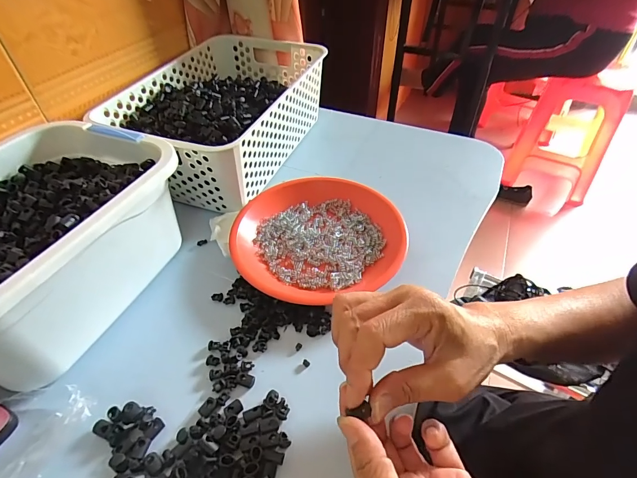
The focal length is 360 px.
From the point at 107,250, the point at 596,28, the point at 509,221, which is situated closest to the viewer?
the point at 107,250

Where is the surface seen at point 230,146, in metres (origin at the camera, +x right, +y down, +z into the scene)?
(-0.091, -0.096, 0.375)

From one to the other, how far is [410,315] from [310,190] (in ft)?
0.908

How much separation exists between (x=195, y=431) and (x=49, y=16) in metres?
0.441

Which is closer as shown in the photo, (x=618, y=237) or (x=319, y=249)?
(x=319, y=249)

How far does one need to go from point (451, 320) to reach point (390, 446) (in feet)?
0.339

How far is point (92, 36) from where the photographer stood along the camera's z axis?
43.2 centimetres

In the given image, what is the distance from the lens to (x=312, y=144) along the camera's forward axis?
22.18 inches

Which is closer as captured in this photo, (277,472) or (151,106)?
(277,472)

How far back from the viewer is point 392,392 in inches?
8.99

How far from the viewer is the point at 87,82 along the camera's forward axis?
438 millimetres

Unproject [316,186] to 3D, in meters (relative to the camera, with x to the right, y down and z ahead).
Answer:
(-0.003, -0.069, 0.474)

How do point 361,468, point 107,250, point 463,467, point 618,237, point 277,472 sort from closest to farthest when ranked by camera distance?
point 361,468
point 463,467
point 277,472
point 107,250
point 618,237

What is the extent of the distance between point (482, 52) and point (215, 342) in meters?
1.404

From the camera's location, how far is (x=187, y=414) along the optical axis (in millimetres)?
298

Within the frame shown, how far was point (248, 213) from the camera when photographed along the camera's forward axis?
44.1 centimetres

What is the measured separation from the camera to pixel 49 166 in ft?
1.292

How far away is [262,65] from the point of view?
0.609 m

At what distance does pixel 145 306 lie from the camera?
0.370 meters

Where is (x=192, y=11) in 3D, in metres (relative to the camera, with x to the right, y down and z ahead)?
(-0.187, -0.337, 0.536)

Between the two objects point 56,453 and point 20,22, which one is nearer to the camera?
point 56,453

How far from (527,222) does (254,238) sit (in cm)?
137.0

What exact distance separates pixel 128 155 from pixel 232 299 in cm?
19.3
